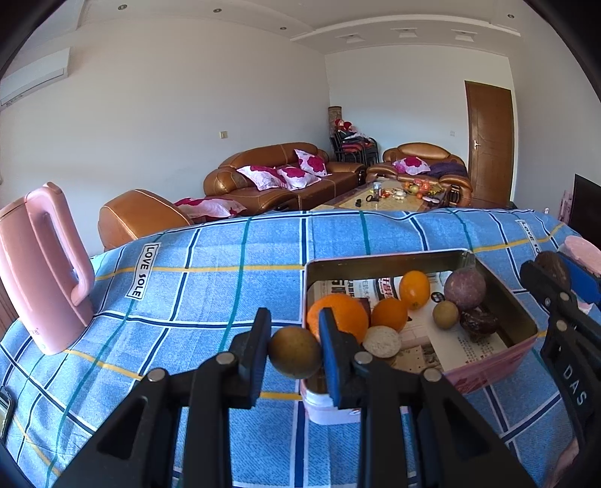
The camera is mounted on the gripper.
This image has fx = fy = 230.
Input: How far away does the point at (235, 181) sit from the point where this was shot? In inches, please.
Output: Approx. 85.6 inches.
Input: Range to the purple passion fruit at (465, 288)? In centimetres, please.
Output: Approx. 17.0 centimetres.
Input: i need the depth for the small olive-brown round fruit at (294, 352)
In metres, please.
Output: Approx. 0.097 metres.
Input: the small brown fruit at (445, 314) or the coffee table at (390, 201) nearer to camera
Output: The small brown fruit.
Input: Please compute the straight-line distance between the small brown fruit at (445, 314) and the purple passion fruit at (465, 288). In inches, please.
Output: Approx. 1.2 inches.
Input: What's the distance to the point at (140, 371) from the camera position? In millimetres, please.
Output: Approx. 169 millimetres.
